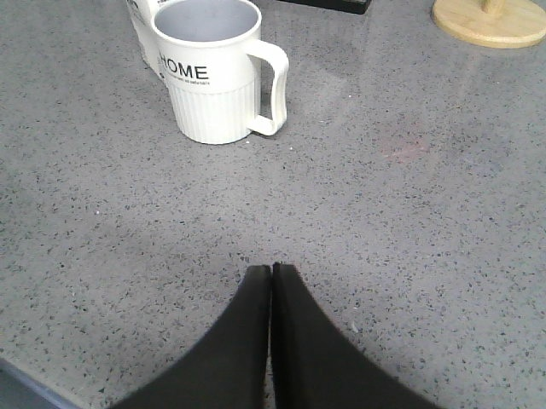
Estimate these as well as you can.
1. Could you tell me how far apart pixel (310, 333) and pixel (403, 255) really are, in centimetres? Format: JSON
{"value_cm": 23.4}
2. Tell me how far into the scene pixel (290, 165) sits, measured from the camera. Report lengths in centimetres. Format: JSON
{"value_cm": 35.1}
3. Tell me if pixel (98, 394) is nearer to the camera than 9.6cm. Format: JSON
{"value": false}
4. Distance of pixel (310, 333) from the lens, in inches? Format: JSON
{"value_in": 3.1}
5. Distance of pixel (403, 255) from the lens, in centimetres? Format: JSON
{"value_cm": 29.5}
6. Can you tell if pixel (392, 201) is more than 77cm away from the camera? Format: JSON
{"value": false}
